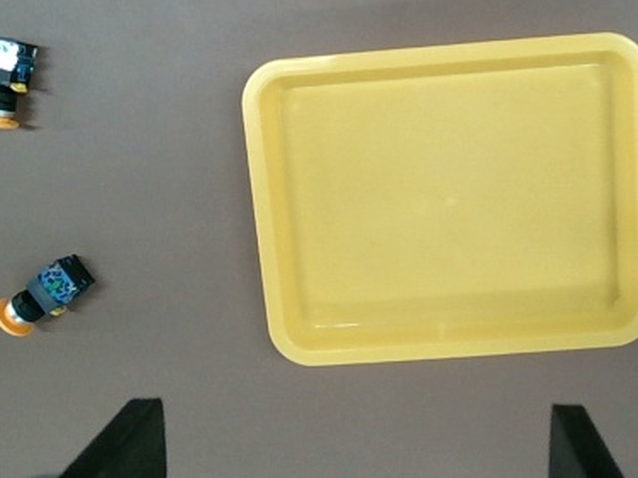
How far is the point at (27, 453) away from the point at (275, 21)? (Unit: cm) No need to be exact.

Around 48 centimetres.

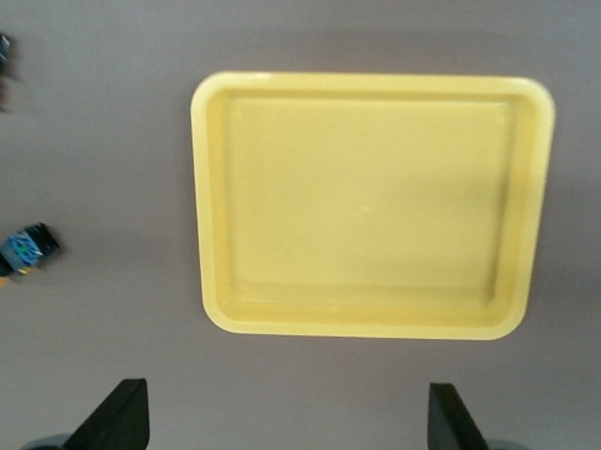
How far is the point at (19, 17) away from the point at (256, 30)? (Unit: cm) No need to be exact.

Around 23 centimetres.

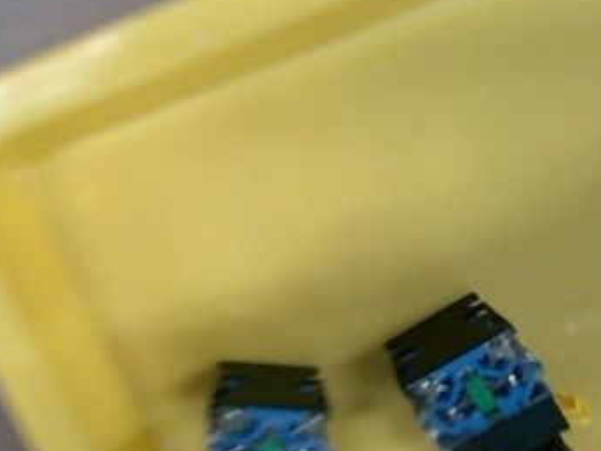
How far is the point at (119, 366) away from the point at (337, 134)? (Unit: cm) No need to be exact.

Around 10 centimetres.

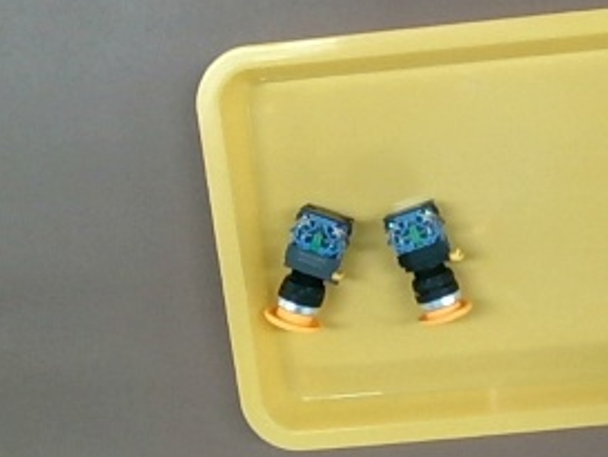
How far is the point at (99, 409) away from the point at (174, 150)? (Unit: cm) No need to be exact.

Around 19 centimetres.

